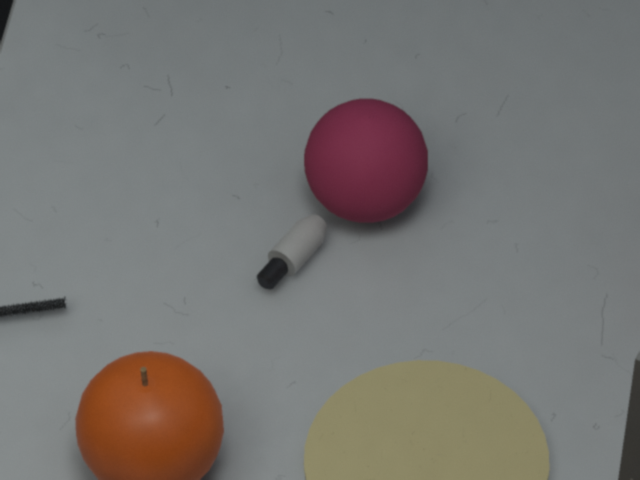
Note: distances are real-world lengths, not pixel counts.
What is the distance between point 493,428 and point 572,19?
25.6 cm

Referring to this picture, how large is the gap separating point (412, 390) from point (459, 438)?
32mm

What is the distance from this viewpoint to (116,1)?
1.229m

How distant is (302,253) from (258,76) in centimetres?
12.4

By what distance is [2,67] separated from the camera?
47.24 inches

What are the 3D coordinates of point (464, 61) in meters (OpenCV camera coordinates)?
(0.070, -0.087, 1.199)

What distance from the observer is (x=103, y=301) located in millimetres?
1105

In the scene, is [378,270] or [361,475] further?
[378,270]

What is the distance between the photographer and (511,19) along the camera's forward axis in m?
1.217

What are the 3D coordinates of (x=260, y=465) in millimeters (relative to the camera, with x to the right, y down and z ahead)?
(-25, 96, 1046)

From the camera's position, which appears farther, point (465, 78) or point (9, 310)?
point (465, 78)

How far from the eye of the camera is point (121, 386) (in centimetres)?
100.5

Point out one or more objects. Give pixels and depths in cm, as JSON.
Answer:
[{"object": "plug", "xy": [293, 250], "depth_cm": 110.4}]

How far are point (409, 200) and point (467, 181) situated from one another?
0.049 metres

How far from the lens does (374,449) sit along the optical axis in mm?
1046

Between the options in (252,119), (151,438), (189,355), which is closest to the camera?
(151,438)

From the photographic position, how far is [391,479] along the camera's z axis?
103.6 cm

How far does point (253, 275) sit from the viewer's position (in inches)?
43.84
